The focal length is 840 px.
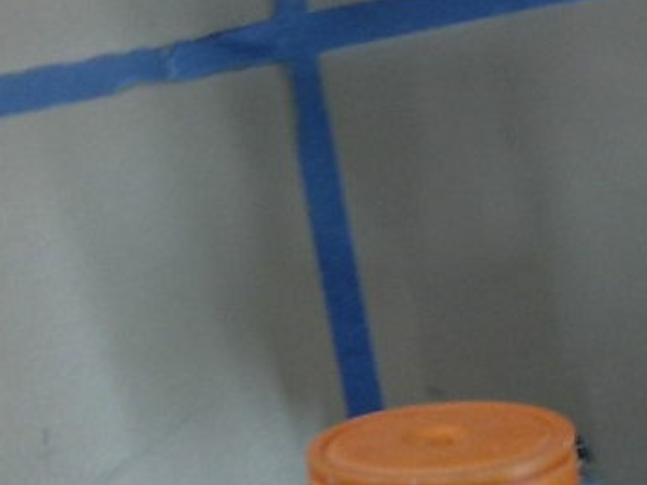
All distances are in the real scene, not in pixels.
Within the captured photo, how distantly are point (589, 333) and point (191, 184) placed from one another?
0.109m

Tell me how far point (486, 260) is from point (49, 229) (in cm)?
11.0

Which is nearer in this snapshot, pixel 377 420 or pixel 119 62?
pixel 377 420

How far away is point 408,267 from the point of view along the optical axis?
215 mm

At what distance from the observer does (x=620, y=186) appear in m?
0.212

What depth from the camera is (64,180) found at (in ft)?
0.711

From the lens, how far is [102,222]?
217 millimetres

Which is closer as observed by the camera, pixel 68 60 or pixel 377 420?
pixel 377 420

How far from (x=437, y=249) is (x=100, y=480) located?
10.6 cm

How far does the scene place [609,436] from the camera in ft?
0.709

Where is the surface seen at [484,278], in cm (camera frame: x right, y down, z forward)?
(4.1, 0.9, 21.5)

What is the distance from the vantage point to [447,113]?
212 mm

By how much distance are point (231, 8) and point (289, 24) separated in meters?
0.015

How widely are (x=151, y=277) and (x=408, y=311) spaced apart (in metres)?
0.066

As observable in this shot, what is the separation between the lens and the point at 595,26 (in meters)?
0.210

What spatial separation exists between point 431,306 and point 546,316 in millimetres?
30

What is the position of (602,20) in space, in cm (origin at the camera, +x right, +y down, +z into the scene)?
(6.9, -5.5, 21.0)

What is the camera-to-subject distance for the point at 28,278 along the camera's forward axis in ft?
0.717

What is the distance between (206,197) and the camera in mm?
216

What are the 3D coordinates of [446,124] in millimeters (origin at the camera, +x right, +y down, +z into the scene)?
(31, -30, 213)
